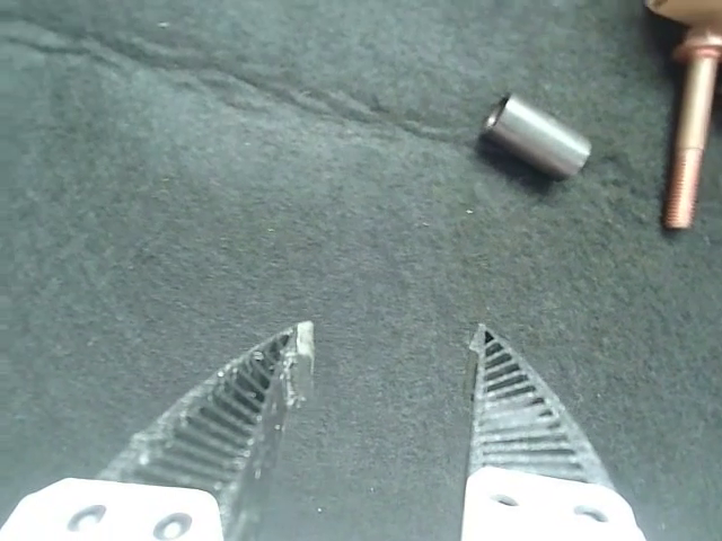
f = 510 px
is the sleeve located at (538,136) closer than 10 centimeters to the camera
1) Yes 2) No
2) No
What's the camera's distance to the surface at (301,201)?
1) 9.0 centimeters 2) 33.6 centimeters 3) 4.7 centimeters 4) 17.4 centimeters
4) 17.4 centimeters
How far into the scene is the bolt located at (685,134), counting from the camera?
1) 18.9 centimeters 2) 9.5 centimeters
1) 18.9 centimeters
How far does the camera sit from the surface at (412,434)?
1) 50.6 centimeters 2) 17.8 centimeters 3) 25.2 centimeters 4) 35.7 centimeters
2) 17.8 centimeters
Does the surface at (323,349) fall at a range of less than 40 centimeters from the camera?
1) No 2) Yes
2) Yes
Along the viewing direction, how far away is the surface at (478,260)?
1) 87.0 centimeters 2) 18.2 centimeters 3) 51.7 centimeters 4) 30.7 centimeters
2) 18.2 centimeters
